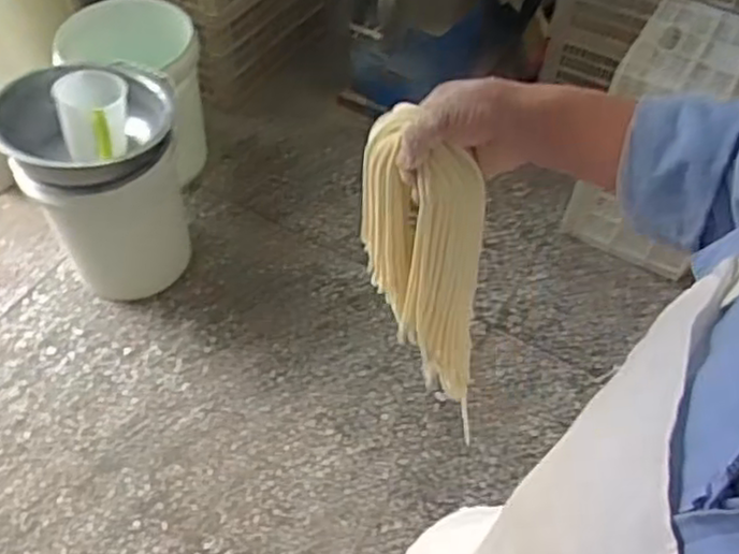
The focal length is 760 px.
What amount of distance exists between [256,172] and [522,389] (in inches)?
35.05

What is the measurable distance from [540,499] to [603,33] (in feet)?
5.723

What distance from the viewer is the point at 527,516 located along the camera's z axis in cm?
38.1

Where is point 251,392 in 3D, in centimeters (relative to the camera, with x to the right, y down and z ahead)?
(-24.7, 24.3, 158.3)

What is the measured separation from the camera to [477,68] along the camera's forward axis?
7.373 feet

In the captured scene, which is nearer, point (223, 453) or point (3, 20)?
point (223, 453)

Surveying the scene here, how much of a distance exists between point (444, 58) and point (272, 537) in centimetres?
133.0

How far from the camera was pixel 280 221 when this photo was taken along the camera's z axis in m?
1.901

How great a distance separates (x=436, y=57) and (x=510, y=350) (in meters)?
0.854

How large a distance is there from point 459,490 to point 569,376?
0.371 m

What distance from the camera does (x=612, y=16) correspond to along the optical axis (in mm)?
1846

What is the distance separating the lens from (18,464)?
57.86 inches

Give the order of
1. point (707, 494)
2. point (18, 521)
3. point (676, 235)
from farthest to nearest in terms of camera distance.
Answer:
point (18, 521), point (676, 235), point (707, 494)

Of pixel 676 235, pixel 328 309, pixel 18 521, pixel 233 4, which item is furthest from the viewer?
pixel 233 4

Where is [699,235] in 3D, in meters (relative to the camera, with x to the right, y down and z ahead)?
(0.221, -0.028, 0.511)

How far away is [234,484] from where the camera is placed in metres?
1.453

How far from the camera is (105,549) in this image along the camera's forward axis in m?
1.374

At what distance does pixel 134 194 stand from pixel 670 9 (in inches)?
46.71

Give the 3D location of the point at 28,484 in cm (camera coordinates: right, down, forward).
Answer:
(-65.8, 40.1, 144.4)

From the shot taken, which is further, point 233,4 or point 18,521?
point 233,4

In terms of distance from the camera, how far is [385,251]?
2.168 feet

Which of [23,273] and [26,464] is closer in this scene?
[26,464]

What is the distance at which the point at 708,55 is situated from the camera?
153.8 centimetres
